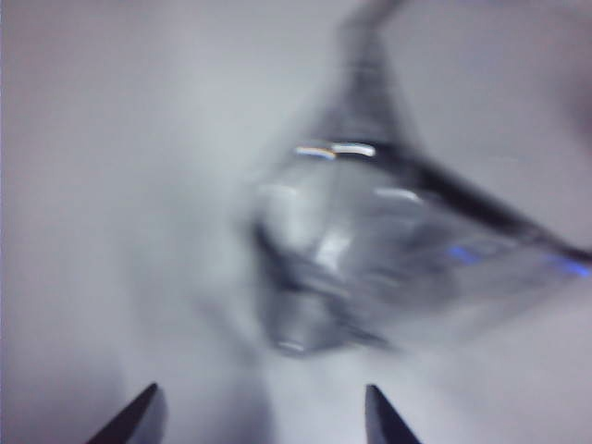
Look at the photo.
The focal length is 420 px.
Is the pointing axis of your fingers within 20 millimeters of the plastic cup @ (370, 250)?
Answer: No
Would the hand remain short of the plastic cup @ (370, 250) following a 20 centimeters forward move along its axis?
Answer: No
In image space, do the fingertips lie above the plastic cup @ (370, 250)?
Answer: No
